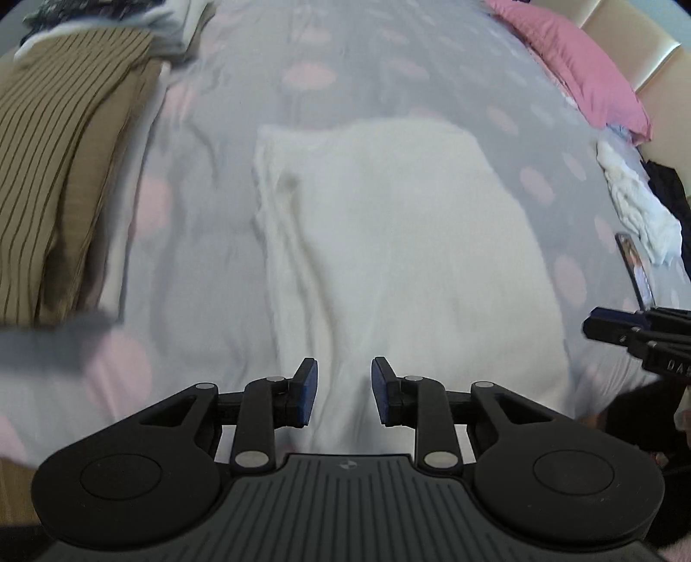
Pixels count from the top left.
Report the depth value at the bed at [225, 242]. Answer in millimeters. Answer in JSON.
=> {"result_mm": 250}
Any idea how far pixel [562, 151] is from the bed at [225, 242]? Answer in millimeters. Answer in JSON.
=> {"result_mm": 605}
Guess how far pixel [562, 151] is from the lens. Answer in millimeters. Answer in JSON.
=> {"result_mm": 479}
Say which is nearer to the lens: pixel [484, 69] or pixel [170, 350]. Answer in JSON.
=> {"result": "pixel [170, 350]"}
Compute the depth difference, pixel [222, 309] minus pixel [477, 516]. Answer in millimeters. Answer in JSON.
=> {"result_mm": 189}
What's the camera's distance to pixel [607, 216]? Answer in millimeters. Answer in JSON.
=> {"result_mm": 443}
